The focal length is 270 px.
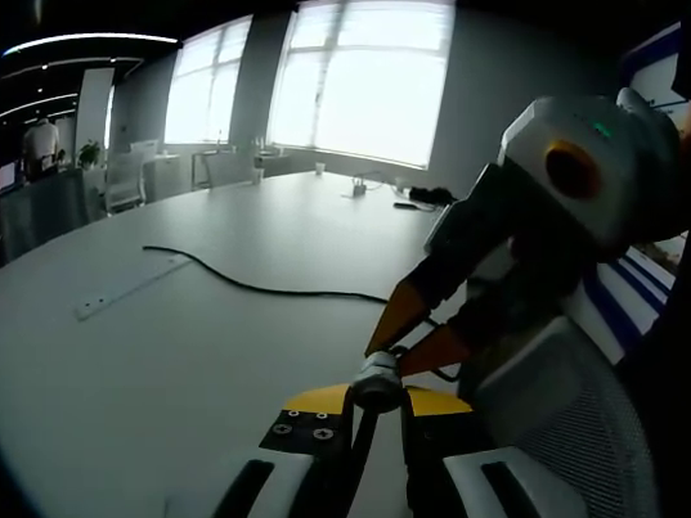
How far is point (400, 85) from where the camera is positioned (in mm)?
2201

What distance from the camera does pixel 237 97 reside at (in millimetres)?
2985

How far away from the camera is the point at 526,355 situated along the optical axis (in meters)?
0.246

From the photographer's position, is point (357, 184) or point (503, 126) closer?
point (357, 184)

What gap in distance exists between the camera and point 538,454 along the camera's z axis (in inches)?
6.08

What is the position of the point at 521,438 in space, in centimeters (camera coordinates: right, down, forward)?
(17.3, 18.5, 18.8)

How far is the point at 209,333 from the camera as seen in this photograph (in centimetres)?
36.1

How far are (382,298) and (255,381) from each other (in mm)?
288

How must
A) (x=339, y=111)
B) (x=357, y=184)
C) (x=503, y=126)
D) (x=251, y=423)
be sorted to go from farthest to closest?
(x=339, y=111), (x=503, y=126), (x=357, y=184), (x=251, y=423)

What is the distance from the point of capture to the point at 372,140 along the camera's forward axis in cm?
253.2

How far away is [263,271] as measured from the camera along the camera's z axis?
549mm

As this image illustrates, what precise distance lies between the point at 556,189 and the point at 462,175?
93.61 inches

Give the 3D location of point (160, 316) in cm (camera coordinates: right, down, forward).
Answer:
(-31.0, 9.2, 36.8)

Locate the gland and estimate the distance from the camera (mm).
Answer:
(375, 379), 97 mm

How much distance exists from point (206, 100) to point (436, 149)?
3.449m

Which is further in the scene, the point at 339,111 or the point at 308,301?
the point at 339,111

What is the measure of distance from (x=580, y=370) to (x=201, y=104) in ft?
15.512

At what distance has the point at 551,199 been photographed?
0.105 metres
